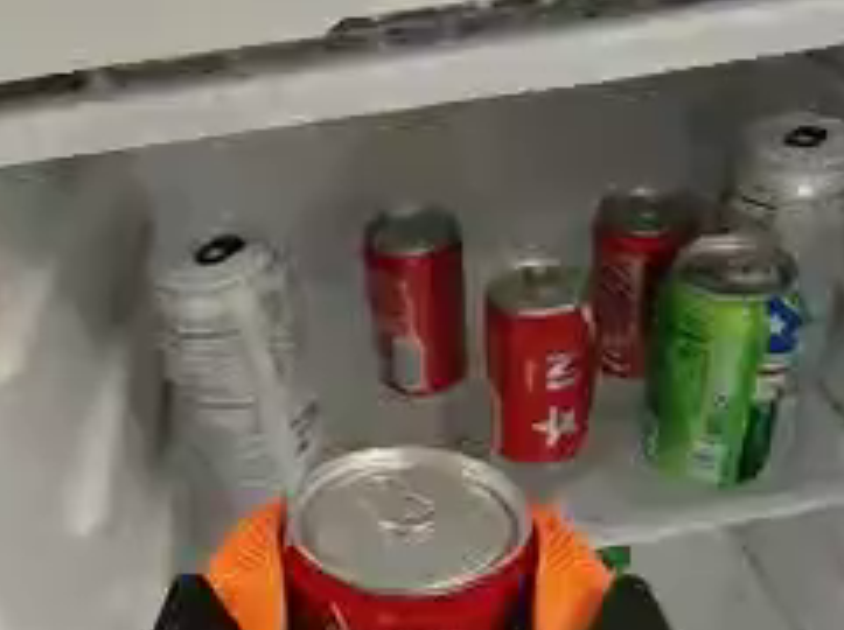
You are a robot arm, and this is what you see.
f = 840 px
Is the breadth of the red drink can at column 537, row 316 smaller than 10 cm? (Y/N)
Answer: Y
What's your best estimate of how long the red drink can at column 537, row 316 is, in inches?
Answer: 4.2 in
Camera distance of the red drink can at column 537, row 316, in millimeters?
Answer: 408 mm
